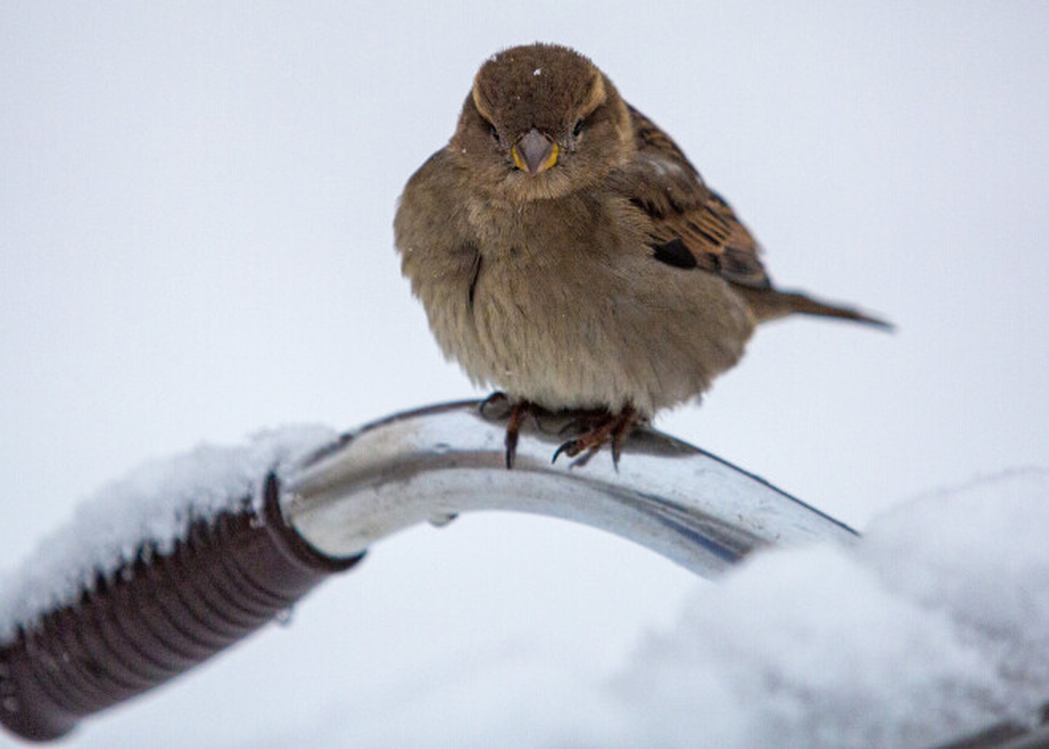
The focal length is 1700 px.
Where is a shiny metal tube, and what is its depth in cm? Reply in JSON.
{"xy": [592, 492], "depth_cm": 34.6}
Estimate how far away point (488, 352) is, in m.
0.434
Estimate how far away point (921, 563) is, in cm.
27.0
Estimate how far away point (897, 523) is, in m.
0.277
